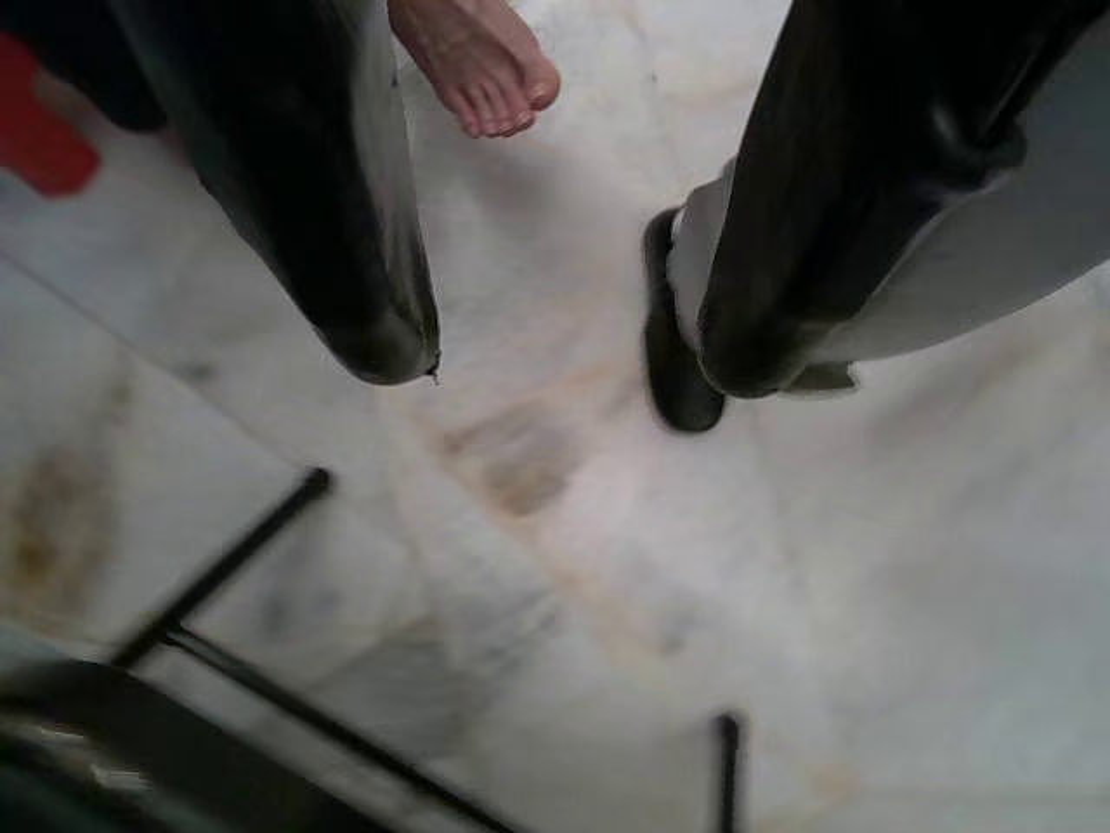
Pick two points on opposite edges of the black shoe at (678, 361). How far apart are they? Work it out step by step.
Real size ≈ 18.0 cm
Opposite edges: (645, 232), (697, 432)
Size in the image = √((697 - 645)² + (432 - 232)²) = 207 px
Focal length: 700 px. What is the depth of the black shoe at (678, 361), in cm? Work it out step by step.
Distance from the camera = focal length × real size / size in the image = 700 × 18.0 / 207 = 60.9 cm
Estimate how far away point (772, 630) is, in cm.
59.3
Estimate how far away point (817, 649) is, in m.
0.590
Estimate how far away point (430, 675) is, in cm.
59.6
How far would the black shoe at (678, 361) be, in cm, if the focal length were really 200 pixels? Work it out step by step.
Distance from the camera = focal length × real size / size in the image = 200 × 18.0 / 207 = 17.4 cm
